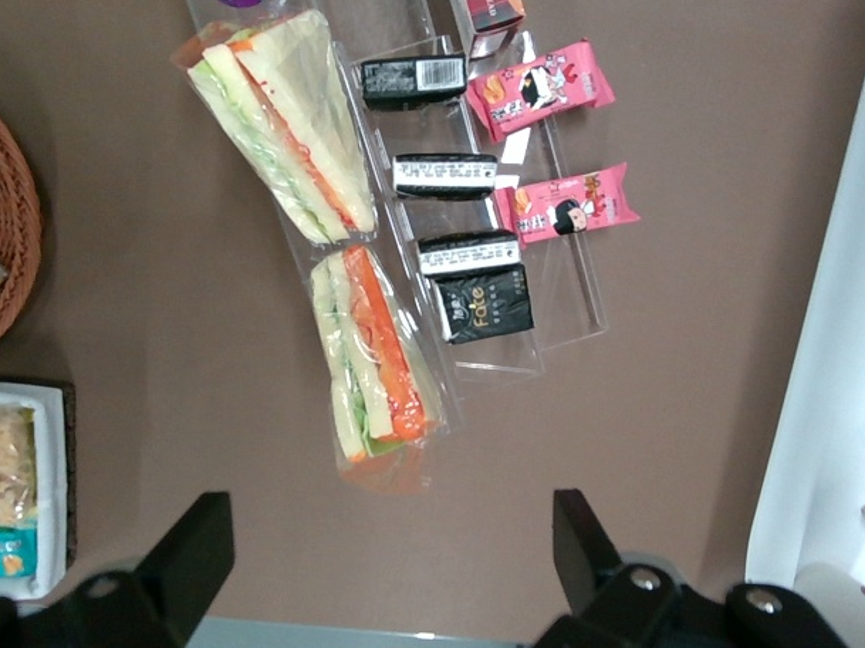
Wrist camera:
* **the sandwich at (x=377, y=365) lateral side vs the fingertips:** left
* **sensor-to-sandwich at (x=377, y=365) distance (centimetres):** 32.4
